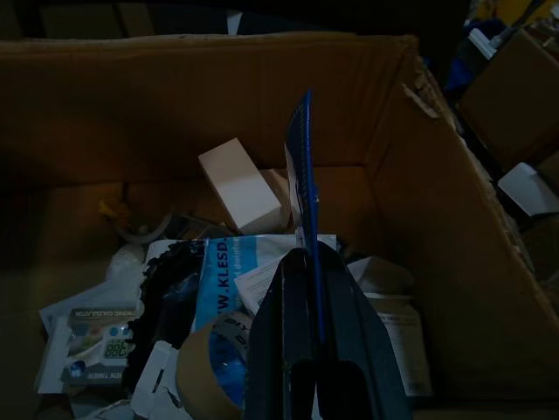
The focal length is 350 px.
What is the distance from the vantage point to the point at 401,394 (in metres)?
0.064

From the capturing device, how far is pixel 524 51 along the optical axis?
0.817 metres

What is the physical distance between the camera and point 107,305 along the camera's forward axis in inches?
11.23

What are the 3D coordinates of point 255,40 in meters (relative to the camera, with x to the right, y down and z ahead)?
(-0.017, -0.122, 0.265)

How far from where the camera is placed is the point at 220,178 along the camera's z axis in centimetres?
31.9

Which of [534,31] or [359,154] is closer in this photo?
[359,154]

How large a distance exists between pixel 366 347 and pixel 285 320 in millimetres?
17

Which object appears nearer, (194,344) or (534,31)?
(194,344)

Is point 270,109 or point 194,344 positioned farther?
point 270,109

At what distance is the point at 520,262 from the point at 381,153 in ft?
0.589

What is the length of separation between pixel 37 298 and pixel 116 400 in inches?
5.58

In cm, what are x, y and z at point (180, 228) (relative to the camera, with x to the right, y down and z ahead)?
(-9.8, 2.3, 35.3)

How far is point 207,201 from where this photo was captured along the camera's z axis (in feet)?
1.241

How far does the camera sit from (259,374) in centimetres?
6.6

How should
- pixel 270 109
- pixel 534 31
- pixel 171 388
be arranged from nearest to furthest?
pixel 171 388
pixel 270 109
pixel 534 31

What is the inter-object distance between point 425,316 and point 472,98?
2.664 ft

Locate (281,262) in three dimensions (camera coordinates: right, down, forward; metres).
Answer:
(0.001, 0.014, 0.090)

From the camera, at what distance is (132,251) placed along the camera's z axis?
33.8 cm

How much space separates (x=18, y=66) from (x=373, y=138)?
0.989 ft

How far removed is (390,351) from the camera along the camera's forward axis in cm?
7.0

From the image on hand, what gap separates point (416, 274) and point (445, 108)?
0.451 ft

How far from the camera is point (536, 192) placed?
2.562ft

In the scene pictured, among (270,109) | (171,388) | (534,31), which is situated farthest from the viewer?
(534,31)
